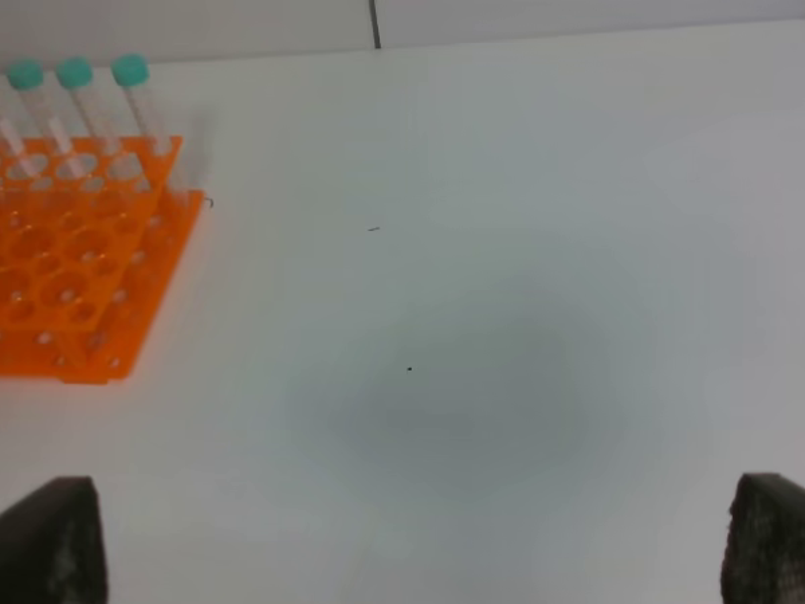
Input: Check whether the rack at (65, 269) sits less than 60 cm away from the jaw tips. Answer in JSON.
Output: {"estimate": true}
